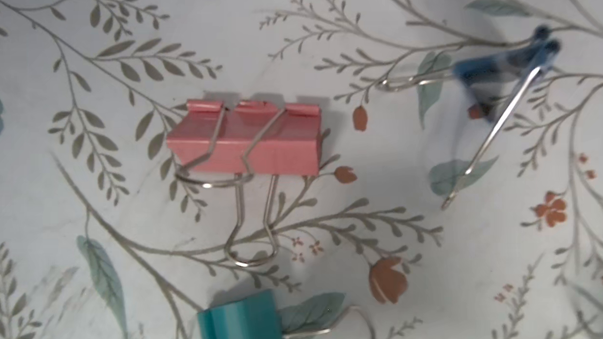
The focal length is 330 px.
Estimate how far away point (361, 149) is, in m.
0.13
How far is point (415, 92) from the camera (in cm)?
13.9
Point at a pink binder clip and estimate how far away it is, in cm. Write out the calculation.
Position in the image: (214, 145)
Opposite edges: (241, 266), (244, 101)
Span in pixels = √((244 − 241)² + (266 − 101)²) = 165 px
Real span ≈ 5.9 cm
Distance from the camera = focal length × real span ÷ span in pixels = 330 × 5.9 ÷ 165 = 11.8 cm
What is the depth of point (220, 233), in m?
0.12
